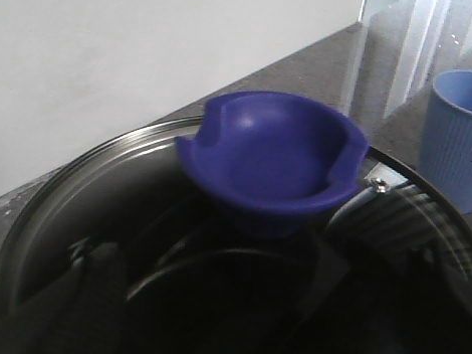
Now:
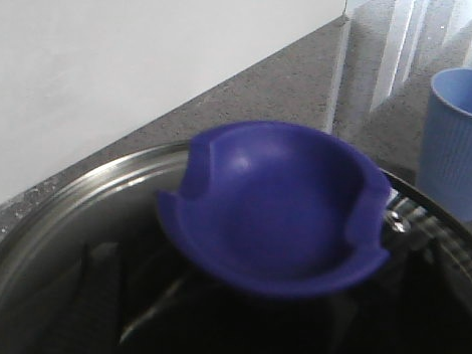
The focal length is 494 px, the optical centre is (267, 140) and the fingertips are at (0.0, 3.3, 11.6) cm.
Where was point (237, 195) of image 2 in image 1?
[242, 145]
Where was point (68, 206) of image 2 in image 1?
[98, 164]
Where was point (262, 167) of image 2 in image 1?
[264, 126]
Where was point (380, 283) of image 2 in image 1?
[363, 239]
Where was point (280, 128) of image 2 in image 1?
[282, 97]
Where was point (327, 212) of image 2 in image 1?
[314, 162]
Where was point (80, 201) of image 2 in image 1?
[109, 160]
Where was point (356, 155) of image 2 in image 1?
[340, 121]
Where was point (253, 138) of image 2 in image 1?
[258, 104]
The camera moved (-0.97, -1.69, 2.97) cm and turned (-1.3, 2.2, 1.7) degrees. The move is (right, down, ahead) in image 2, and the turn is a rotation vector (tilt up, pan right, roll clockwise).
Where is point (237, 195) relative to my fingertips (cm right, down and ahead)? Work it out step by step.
Same point in image 1: (242, 145)
Lens distortion: small
With the camera's turn undone = (242, 145) rotated by (1.3, -2.2, -1.7) degrees = (223, 135)
Parallax in y = 135 - 195 = -60 px
Pixels from centre = 135 - 140 = -5 px
Depth = (focal length × move down - pixels from centre × move ahead) / parallax = (494 × (-1.69) - (-5) × 2.97) / (-60) = (-834.86 - (-14.85)) / (-60) = -820.01 / (-60) = 13.7 cm
Right of the camera = (x - centre x) × depth / focal length = (237 - 267) × 13.7 / 494 = -0.8 cm
Down from the camera = (y - centre y) × depth / focal length = (195 - 140) × 13.7 / 494 = 1.5 cm
From the fingertips = (right, down, depth) - fingertips = (-0.8, 1.5, 13.7) - (0.0, 3.3, 11.6) = (-0.8, -1.8, 2.1) cm
Between the fingers? no
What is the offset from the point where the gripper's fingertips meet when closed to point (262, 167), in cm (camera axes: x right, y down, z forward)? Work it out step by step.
Same point in image 1: (264, 126)
Lens distortion: small
With the camera's turn undone = (264, 126) rotated by (1.3, -2.2, -1.7) degrees = (244, 115)
Parallax in y = 115 - 167 = -52 px
Pixels from centre = 115 - 140 = -25 px
Depth = (focal length × move down - pixels from centre × move ahead) / parallax = (494 × (-1.69) - (-25) × 2.97) / (-52) = (-834.86 - (-74.25)) / (-52) = -760.61 / (-52) = 14.6 cm
Right of the camera = (x - centre x) × depth / focal length = (262 - 267) × 14.6 / 494 = -0.1 cm
Down from the camera = (y - centre y) × depth / focal length = (167 - 140) × 14.6 / 494 = 0.8 cm
From the fingertips = (right, down, depth) - fingertips = (-0.1, 0.8, 14.6) - (0.0, 3.3, 11.6) = (-0.1, -2.5, 3.0) cm
Between the fingers? no
